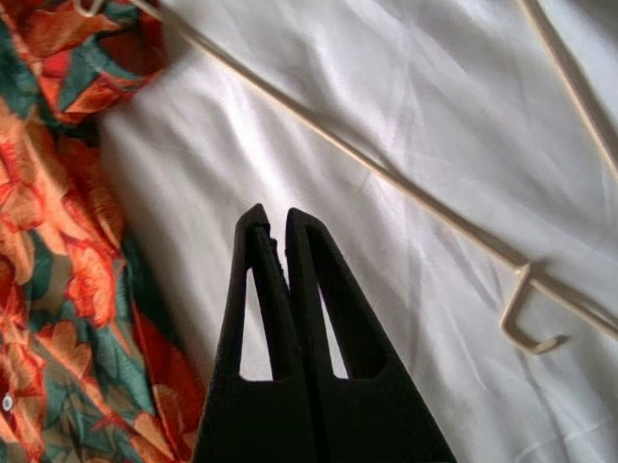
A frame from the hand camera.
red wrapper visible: no
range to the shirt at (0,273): 39 cm
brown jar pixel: brown jar not found
